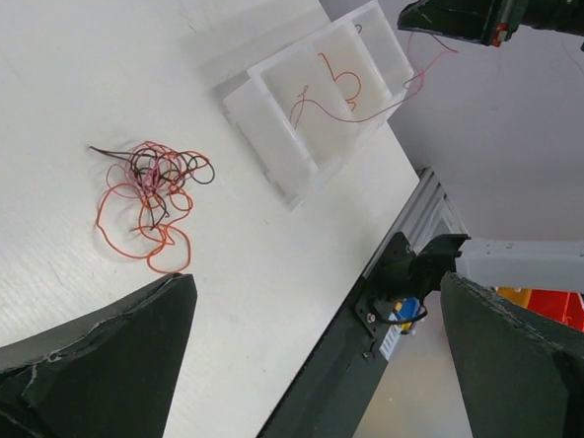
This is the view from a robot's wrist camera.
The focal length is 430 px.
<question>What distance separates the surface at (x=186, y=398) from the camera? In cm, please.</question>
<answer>44.0 centimetres</answer>
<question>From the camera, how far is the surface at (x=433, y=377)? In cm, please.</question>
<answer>73.7 centimetres</answer>
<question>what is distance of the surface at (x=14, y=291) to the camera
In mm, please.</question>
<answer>366 millimetres</answer>
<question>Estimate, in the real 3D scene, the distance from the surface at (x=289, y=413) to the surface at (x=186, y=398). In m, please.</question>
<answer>0.142 metres</answer>
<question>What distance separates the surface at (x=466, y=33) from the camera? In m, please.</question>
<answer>0.402 metres</answer>
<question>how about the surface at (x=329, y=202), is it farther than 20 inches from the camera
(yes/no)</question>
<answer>yes</answer>
